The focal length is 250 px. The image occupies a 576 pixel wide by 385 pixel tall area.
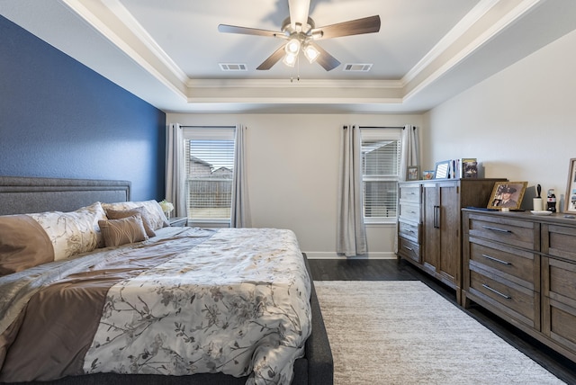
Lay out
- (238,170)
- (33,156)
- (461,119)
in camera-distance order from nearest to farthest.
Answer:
(33,156) → (461,119) → (238,170)

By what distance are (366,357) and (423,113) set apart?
3944 mm

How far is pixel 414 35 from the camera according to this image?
2.67m

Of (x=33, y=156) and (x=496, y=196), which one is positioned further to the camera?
(x=496, y=196)

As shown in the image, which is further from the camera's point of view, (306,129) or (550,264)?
(306,129)

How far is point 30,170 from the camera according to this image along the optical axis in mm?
2070

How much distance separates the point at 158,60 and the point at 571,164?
418cm

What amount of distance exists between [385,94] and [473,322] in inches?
121

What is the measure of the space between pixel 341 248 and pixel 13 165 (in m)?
3.93

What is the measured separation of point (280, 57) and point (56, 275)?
2380 millimetres

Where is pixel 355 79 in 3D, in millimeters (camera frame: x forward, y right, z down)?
(3672, 982, -1654)

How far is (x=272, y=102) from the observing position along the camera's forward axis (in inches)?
148

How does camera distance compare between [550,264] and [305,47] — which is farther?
[305,47]

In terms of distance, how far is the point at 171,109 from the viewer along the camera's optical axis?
13.4 feet

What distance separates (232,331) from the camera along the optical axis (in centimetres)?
115

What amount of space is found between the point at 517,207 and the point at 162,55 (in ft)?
13.6

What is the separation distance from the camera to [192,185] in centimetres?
442

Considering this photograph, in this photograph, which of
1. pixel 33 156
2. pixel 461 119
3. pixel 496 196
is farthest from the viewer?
pixel 461 119

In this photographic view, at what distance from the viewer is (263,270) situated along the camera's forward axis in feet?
4.84

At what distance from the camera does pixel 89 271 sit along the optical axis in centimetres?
144

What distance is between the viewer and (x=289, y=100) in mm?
3748

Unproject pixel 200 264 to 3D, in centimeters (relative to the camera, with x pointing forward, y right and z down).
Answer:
(163, -57, 46)

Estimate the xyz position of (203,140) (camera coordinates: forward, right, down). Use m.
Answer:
(4.38, -1.47, -0.90)
